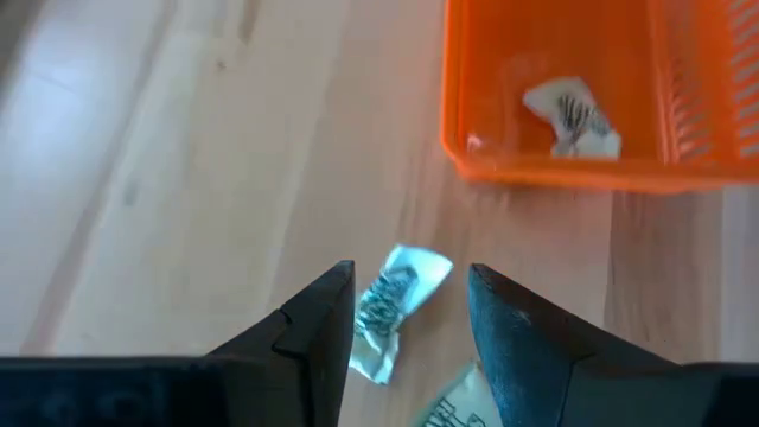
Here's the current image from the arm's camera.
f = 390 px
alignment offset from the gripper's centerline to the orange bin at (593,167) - 6cm right, 3cm up
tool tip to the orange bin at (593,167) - 7cm
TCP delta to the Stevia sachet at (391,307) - 1cm left, 3cm down, 3cm forward
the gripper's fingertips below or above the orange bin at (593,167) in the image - below
